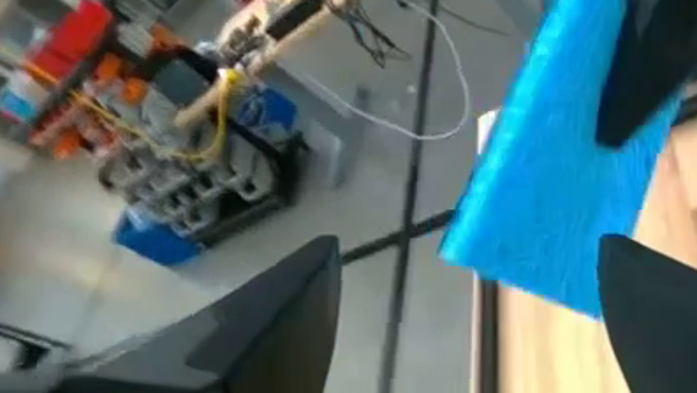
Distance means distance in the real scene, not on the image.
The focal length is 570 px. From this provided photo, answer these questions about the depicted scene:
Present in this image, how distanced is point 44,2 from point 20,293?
2.406 m

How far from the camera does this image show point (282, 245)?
314.0 cm

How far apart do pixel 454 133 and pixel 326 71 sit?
67.86 inches

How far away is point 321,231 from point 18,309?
3.414 m

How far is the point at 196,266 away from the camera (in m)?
3.824

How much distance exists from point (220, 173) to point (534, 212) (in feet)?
10.185

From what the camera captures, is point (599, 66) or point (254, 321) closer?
point (254, 321)

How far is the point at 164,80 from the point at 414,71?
49.43 inches

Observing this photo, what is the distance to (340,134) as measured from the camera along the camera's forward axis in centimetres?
317.4

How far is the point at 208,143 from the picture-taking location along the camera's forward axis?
3.008 metres

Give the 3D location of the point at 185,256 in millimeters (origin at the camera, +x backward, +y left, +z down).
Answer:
(-4005, 1072, 395)

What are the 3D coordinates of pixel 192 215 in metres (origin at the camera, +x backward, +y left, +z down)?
(-3.664, 0.942, 0.114)

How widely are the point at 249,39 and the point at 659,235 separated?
2.265 metres

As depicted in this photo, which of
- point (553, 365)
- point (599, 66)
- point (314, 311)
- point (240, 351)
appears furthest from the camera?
point (553, 365)

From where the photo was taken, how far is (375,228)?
2.562 m

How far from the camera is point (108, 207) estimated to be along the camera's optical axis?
5.176m

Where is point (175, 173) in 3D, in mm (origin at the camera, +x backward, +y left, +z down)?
(-3269, 938, -130)

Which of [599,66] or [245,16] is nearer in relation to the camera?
[599,66]

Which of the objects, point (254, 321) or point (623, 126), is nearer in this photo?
point (254, 321)

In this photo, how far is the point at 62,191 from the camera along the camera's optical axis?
532.3 cm

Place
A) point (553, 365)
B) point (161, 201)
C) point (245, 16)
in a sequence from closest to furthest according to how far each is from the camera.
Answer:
1. point (553, 365)
2. point (245, 16)
3. point (161, 201)

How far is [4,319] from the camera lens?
199.00 inches

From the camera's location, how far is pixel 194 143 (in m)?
3.015
